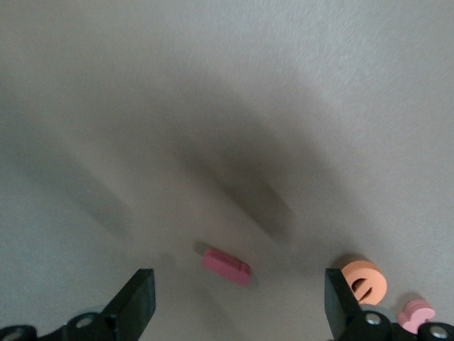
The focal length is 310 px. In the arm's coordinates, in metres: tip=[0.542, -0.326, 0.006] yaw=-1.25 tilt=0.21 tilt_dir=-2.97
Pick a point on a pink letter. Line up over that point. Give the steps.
Pink letter: pixel (417, 314)
Spot straight below the gripper: (240, 271)
Offset right in the image ≈ 0.097 m
Offset up in the image ≈ -0.027 m
Image right, in the arm's axes = (cos(yaw), sin(yaw)) = (cos(-1.25), sin(-1.25)) = (0.315, -0.949)
Image up, in the arm's axes = (-sin(yaw), cos(yaw)) = (0.949, 0.315)
Move = offset right × image right + offset up × image up = 0.097 × (0.315, -0.949) + (-0.027) × (0.949, 0.315) = (0.005, -0.101) m
Target = tip + move = (0.542, -0.326) + (0.005, -0.101) = (0.547, -0.427) m
Distance to move = √(0.005² + (-0.101)²) = 0.101 m
Lined up already (within 0.02 m)? 0.101 ≥ 0.02, so no
